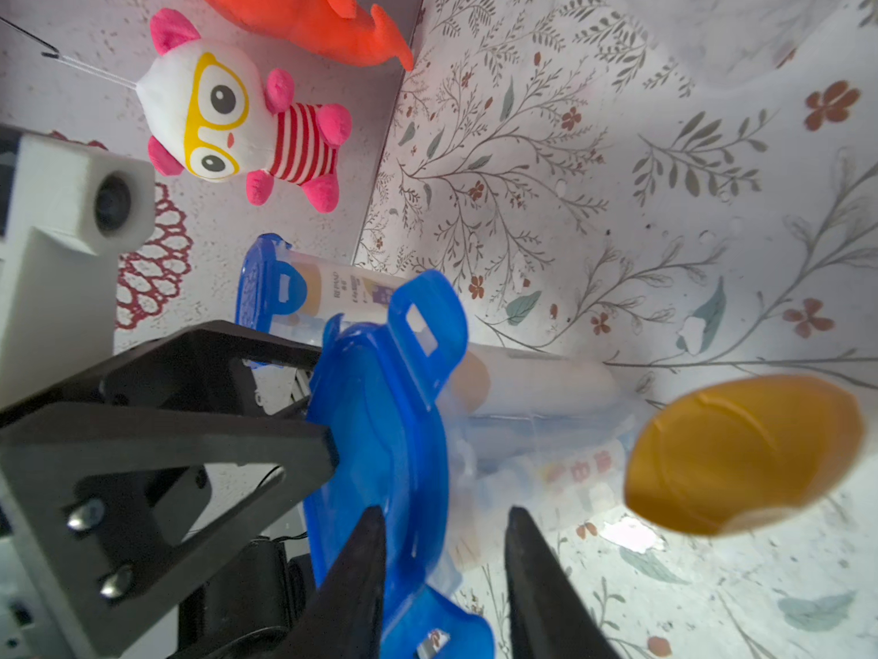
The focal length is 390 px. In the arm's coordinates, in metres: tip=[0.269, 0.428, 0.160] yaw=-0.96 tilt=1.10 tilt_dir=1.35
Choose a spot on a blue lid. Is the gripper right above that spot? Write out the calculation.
Blue lid: at (370, 352)
Spot straight below the gripper: (447, 531)
Error right in the image ≈ -0.025 m
Error up in the image ≈ 0.043 m
Image right, in the arm's axes = (cos(yaw), sin(yaw)) = (cos(-0.96), sin(-0.96)) = (0.574, -0.819)
Image up, in the arm's axes = (-sin(yaw), cos(yaw)) = (0.819, 0.574)
Move = error right × image right + error up × image up = -0.025 × (0.574, -0.819) + 0.043 × (0.819, 0.574) = (0.021, 0.045) m
Goal = tip + move = (0.269, 0.428) + (0.021, 0.045) = (0.290, 0.473) m
Length of the move = √(0.021² + 0.045²) = 0.050 m
Lined up (within 0.02 m)? 0.050 ≥ 0.02, so no
